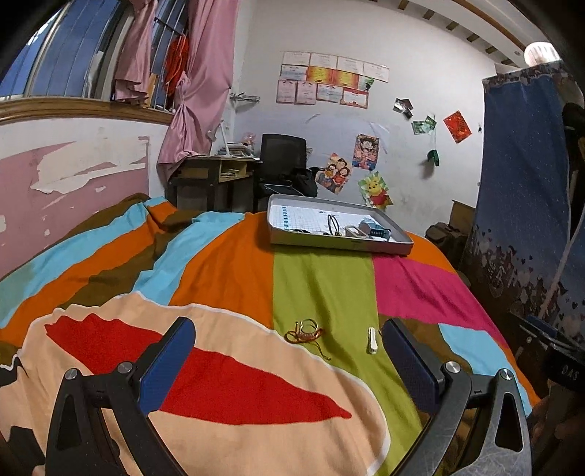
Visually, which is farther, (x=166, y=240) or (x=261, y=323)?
(x=166, y=240)

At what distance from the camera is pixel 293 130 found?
201.9 cm

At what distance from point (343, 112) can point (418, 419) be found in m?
2.381

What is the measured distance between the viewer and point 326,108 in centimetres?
188.7

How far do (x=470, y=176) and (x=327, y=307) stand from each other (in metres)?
2.743

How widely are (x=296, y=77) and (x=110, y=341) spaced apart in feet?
8.242

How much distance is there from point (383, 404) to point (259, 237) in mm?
392

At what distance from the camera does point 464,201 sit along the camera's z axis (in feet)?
6.554

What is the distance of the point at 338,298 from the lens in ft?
1.291

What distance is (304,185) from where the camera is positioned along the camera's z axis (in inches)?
68.07

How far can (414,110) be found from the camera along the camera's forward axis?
173.5 centimetres

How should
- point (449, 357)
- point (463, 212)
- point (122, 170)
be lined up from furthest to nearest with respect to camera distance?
point (463, 212), point (122, 170), point (449, 357)

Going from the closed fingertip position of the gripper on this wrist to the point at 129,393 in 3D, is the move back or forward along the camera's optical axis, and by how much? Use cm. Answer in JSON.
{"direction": "back", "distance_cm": 8.1}

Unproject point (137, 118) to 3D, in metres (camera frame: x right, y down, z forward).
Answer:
(-0.760, -0.682, 0.780)

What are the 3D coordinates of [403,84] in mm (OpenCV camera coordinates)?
(1207, -1807, 1639)

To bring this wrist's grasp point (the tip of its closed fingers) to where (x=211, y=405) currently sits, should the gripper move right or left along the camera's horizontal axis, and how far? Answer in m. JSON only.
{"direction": "left", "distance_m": 0.084}

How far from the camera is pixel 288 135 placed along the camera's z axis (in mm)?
2041

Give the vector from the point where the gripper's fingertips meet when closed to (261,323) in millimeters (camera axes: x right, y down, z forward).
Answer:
(-42, 70, 202)

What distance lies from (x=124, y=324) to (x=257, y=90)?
7.959ft

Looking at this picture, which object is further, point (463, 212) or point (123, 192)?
point (463, 212)

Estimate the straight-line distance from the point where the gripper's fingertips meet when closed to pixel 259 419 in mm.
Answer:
155

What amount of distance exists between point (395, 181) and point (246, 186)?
1.571 m

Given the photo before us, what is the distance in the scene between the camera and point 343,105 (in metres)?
1.851

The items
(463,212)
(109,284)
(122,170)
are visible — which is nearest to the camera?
(109,284)

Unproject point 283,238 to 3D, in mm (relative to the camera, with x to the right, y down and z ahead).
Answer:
(-11, -32, 446)

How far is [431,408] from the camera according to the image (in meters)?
0.054

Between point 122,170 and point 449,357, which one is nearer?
point 449,357
